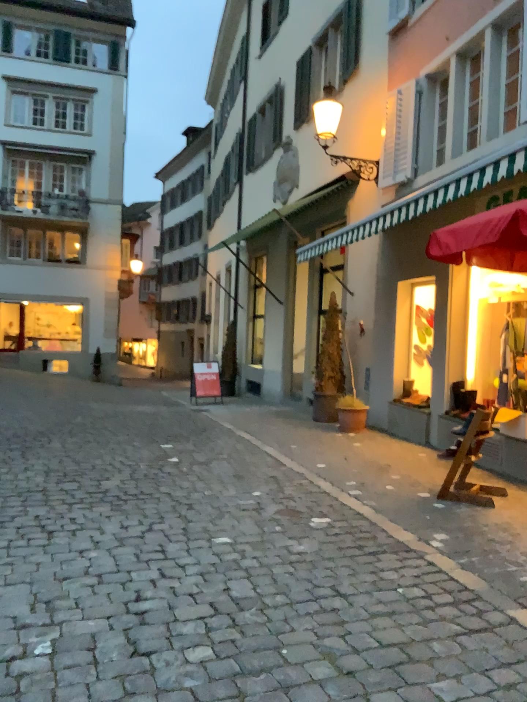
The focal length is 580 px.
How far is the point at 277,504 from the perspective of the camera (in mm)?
4543

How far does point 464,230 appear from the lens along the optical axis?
307 centimetres

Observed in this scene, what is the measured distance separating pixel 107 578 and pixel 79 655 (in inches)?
28.5

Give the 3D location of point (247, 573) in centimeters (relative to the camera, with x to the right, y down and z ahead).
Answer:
(-8, 127, 321)

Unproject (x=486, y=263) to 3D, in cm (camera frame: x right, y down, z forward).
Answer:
(126, -45, 330)

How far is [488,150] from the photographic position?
4.10 m

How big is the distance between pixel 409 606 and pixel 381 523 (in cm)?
128

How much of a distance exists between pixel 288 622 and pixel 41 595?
121cm

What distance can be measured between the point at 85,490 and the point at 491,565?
9.87 feet

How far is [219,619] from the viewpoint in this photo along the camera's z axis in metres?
2.68

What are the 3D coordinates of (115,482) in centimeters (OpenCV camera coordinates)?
(-124, 118, 493)

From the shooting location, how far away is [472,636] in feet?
8.71

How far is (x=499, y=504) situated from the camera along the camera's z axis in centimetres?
459

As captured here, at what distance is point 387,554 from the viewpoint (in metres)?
3.60

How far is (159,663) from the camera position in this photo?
2316mm

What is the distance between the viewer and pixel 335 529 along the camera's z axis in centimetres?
403
